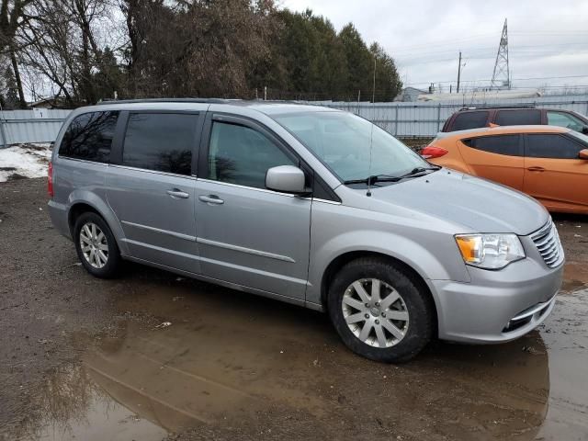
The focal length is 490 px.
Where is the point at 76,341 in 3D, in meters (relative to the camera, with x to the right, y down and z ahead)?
(-1.76, 0.98, 3.96)

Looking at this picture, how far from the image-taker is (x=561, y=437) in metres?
2.65

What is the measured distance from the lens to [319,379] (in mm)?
3273

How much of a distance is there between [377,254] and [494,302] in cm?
79

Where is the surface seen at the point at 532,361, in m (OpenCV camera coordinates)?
(1.67, 0.99, 3.42)

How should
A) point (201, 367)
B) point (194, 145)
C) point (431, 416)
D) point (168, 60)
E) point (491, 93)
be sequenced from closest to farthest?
point (431, 416)
point (201, 367)
point (194, 145)
point (168, 60)
point (491, 93)

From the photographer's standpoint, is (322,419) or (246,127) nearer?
(322,419)

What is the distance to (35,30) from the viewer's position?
17062 millimetres

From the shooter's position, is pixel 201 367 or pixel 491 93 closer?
pixel 201 367

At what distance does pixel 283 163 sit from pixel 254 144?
35cm

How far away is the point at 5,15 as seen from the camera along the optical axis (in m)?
17.0

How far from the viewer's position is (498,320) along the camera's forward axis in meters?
3.04

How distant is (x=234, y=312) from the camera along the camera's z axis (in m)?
4.40

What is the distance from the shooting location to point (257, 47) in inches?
1001

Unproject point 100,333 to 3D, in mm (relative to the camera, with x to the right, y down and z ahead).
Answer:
(-1619, 942, 4094)

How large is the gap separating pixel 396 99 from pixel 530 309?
63440 mm

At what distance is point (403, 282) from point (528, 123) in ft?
29.4

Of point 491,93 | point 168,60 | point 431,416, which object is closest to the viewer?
point 431,416

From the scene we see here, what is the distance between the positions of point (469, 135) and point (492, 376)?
522 cm

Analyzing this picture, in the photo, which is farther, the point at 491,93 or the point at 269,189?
the point at 491,93

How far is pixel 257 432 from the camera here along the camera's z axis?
109 inches

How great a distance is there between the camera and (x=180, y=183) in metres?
4.22

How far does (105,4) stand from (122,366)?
22546 millimetres
